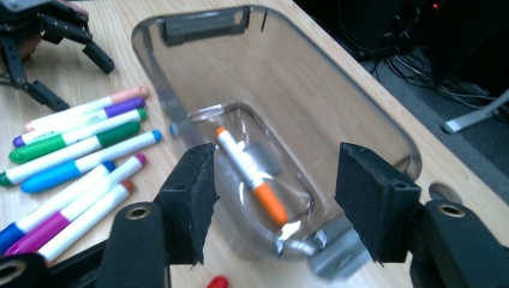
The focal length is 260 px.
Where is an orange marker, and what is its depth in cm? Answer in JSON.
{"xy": [270, 203], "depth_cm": 27.5}
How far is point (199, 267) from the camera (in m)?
0.244
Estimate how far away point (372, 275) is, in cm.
27.2
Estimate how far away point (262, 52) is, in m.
0.314
